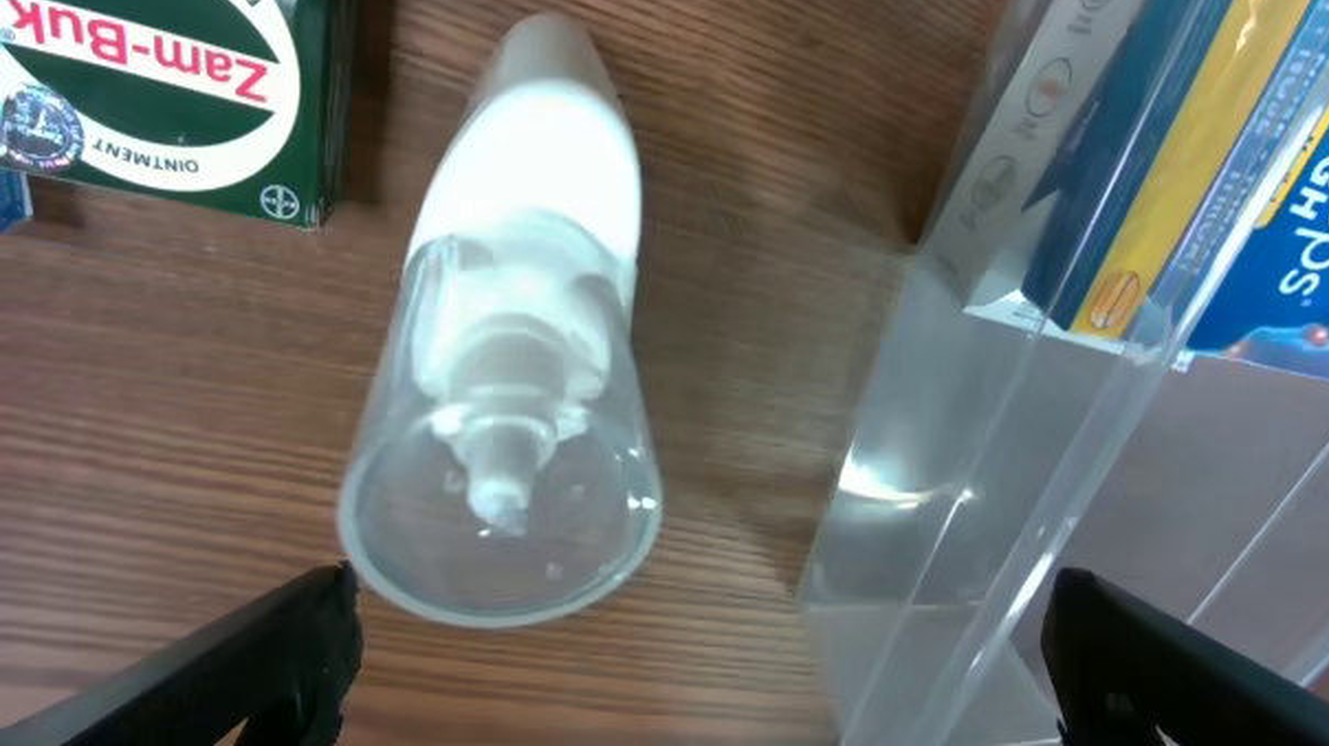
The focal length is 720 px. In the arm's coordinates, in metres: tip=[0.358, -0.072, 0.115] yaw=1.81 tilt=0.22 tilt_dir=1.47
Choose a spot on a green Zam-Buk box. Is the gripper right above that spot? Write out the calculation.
Green Zam-Buk box: at (179, 51)
Spot straight below the gripper: (611, 246)
Error right in the image: about -0.083 m
Error up in the image: about 0.057 m
Image right, in the arm's axes = (cos(yaw), sin(yaw)) = (cos(1.81), sin(1.81)) = (-0.237, 0.972)
Image up, in the arm's axes = (-sin(yaw), cos(yaw)) = (-0.972, -0.237)
Move = error right * image right + error up * image up = -0.083 * (-0.237, 0.972) + 0.057 * (-0.972, -0.237) = (-0.036, -0.094) m
Target = tip + move = (0.358, -0.072) + (-0.036, -0.094) = (0.322, -0.166) m
Length of the move = sqrt((-0.036)^2 + (-0.094)^2) = 0.101 m
Lined up (within 0.02 m)? 0.101 >= 0.02, so no
